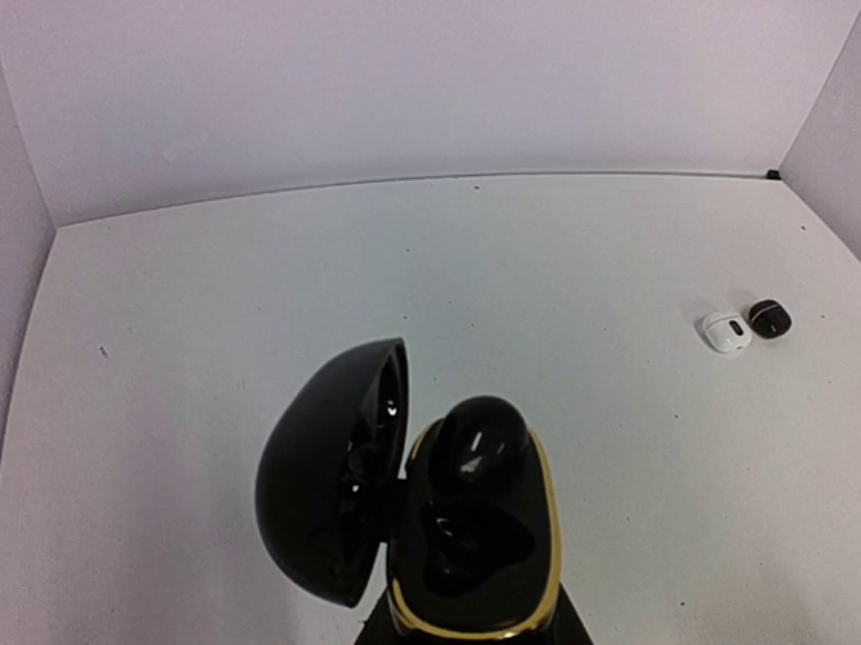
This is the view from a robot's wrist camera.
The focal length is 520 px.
If this photo were rotated 180 degrees, would the lid seen at column 331, row 457 end up to the left or right of the glossy black earbud seen at column 481, row 440?
[A] right [B] left
A
Which side of the lid seen at column 331, row 457 is the inner side, facing the glossy black earbud seen at column 481, row 440, in the image, left or right?
[A] right [B] left
A
